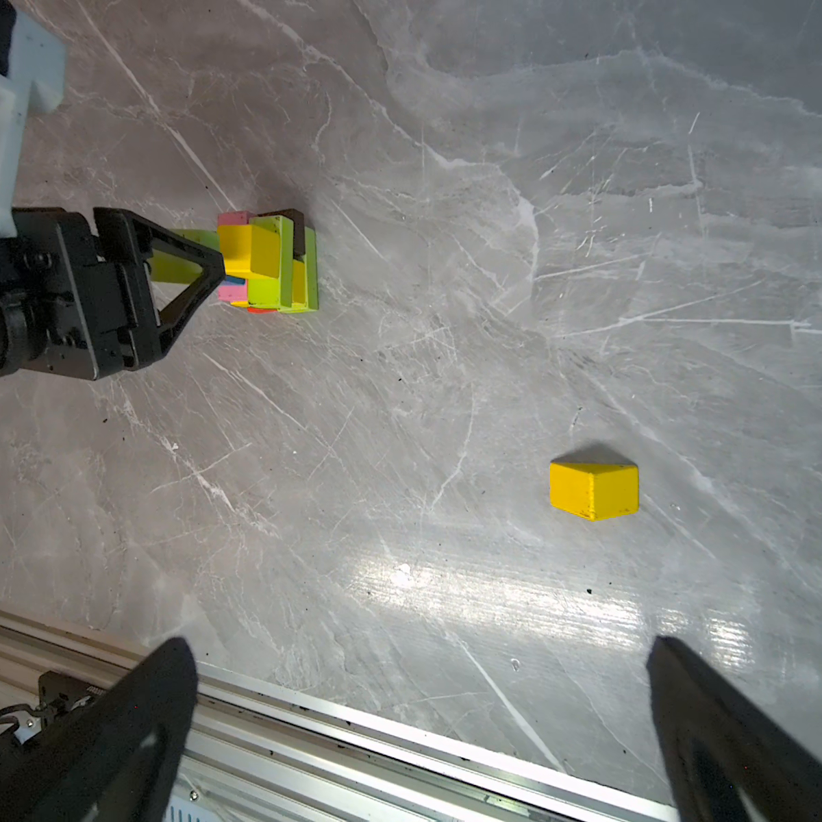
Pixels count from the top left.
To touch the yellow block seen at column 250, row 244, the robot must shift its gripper 108 mm left, 36 mm up and 253 mm forward.
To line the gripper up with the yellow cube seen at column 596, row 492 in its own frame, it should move 111 mm right and 87 mm down.
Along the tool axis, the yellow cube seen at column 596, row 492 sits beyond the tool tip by 165 mm.
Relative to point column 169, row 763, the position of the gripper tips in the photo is higher.
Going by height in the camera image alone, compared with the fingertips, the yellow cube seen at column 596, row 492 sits higher.
